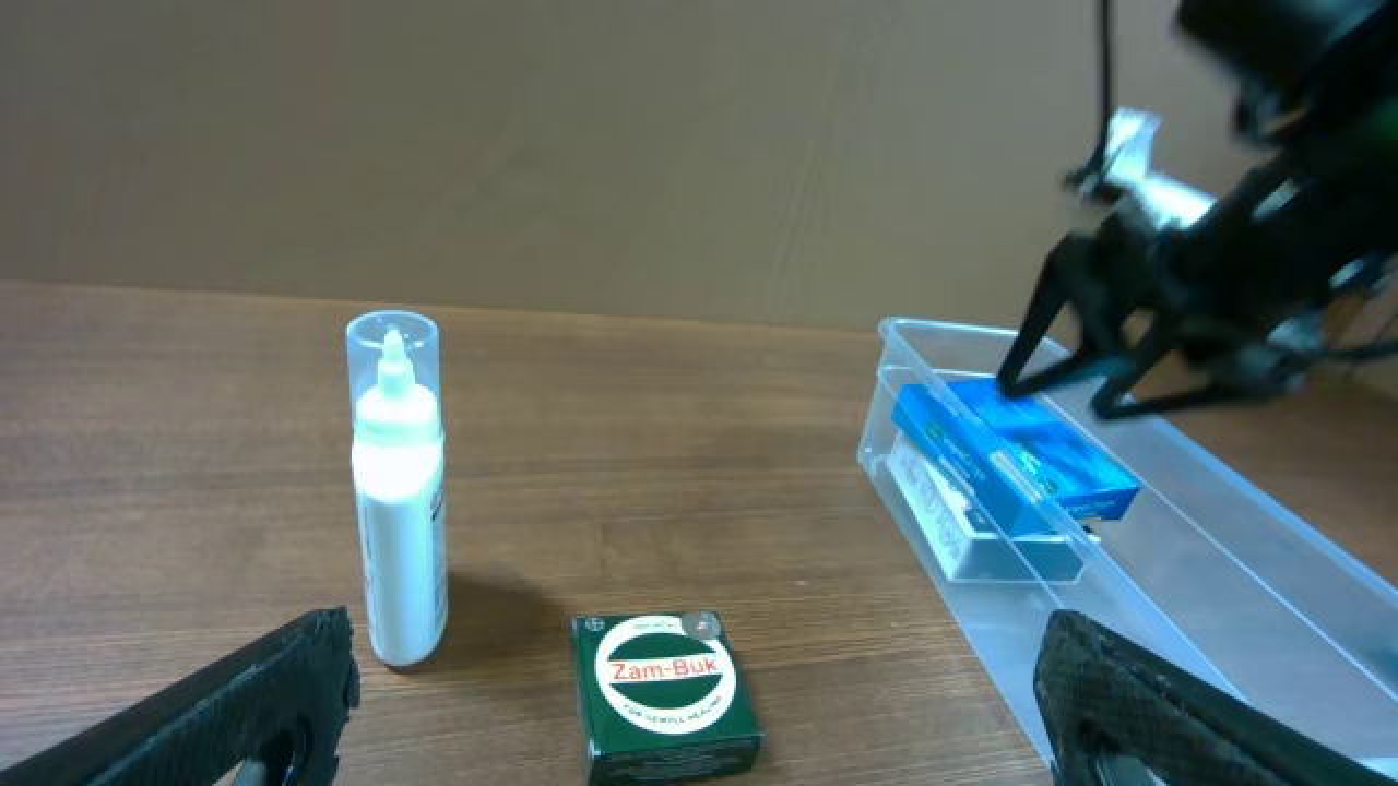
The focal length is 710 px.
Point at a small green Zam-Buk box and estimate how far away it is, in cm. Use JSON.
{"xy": [671, 730], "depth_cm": 25.6}
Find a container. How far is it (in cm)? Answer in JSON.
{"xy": [1215, 579], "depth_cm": 35.2}
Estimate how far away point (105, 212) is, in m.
0.489
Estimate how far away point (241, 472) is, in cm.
37.0
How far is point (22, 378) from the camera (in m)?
0.404
